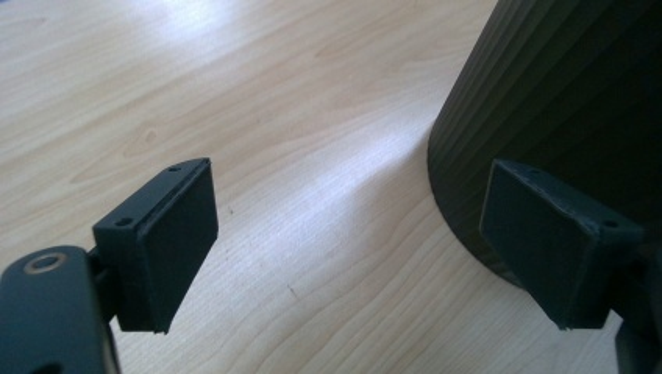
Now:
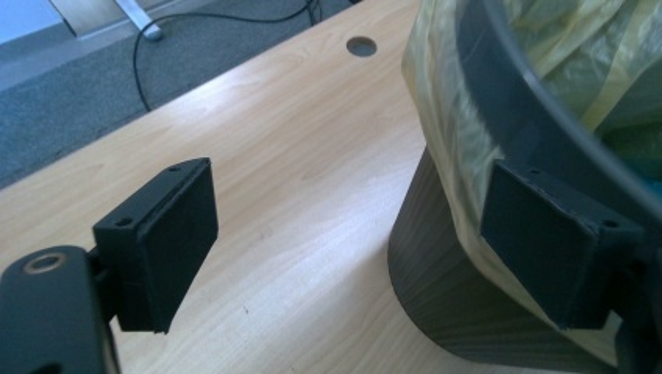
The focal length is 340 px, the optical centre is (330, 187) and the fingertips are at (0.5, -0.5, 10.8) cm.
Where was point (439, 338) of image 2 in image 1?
[492, 264]
